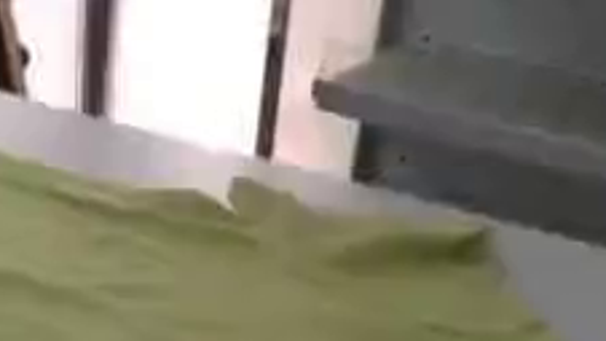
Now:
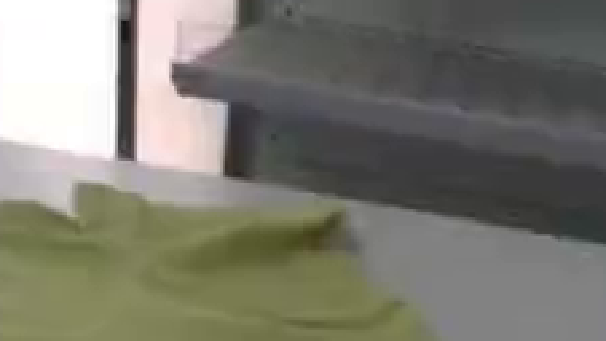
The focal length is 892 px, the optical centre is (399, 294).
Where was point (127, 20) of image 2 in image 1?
[276, 37]
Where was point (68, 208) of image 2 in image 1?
[225, 200]
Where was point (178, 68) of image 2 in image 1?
[319, 84]
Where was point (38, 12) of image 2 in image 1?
[190, 24]
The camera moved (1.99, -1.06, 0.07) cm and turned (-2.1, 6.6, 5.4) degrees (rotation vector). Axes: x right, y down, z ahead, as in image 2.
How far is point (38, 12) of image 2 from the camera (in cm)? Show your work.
Match in image 1: (190, 24)
Lens distortion: small
Corrected for the turn = (190, 24) rotated by (2.1, -6.6, -5.4) degrees = (47, 4)
Parallax in x = 47 - 38 = 9 px, too small to triangulate
Estimated depth ≈ 170.0 cm
